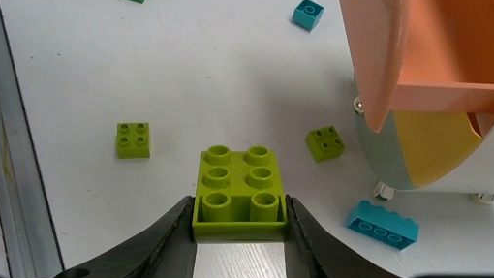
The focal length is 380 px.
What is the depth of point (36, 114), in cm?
39.7
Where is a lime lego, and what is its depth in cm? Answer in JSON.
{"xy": [238, 188], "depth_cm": 13.6}
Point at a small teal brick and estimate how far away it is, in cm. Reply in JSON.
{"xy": [308, 14], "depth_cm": 51.9}
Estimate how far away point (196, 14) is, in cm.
50.9
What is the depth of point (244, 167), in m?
0.149
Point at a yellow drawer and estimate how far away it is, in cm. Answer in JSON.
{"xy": [432, 144], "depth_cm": 29.3}
